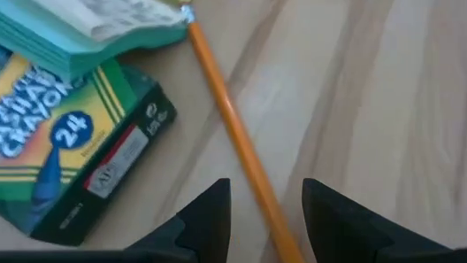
In the wrist camera view, aligning the jaws with the orange pencil located at [238, 140] takes a move of 12 millimetres left and 10 millimetres up.
Using the gripper's own axes, the move from the fingertips to the yellow-green crayon box located at [58, 158] is 76 millimetres left, 15 millimetres up and 3 millimetres back.
